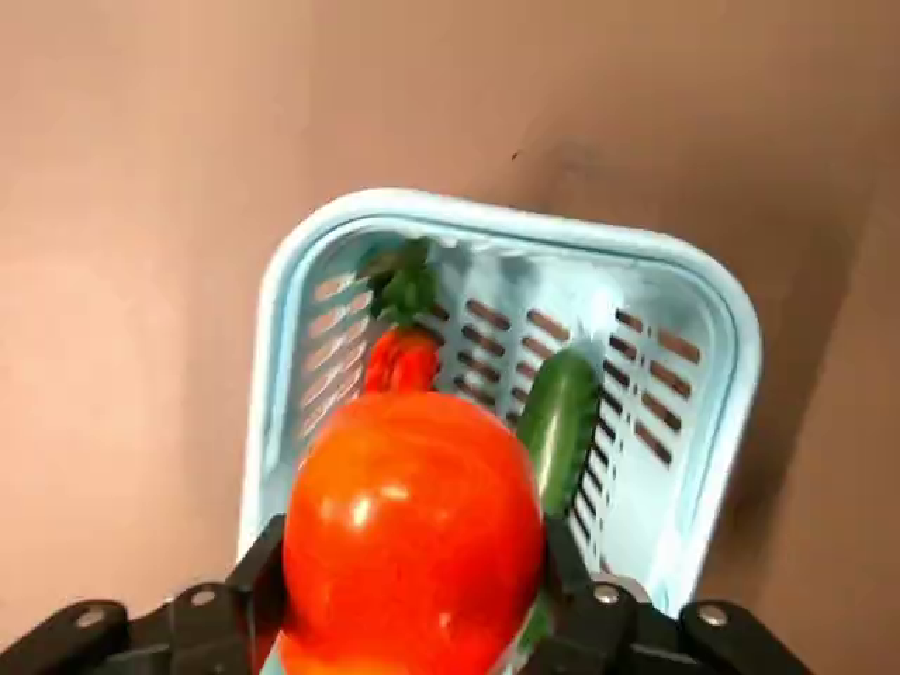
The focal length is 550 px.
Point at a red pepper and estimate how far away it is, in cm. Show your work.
Pixel: (404, 352)
Endpoints: (370, 360), (438, 360)
Apparent size = 438 - 370 = 68 px
Actual size: about 4.2 cm
Distance = focal length * actual size / apparent size = 550 * 4.2 / 68 = 34.0 cm
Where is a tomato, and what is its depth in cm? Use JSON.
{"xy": [414, 530], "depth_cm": 11.9}
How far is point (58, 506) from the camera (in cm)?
40.4
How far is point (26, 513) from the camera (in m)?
0.41
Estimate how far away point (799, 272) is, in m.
0.36
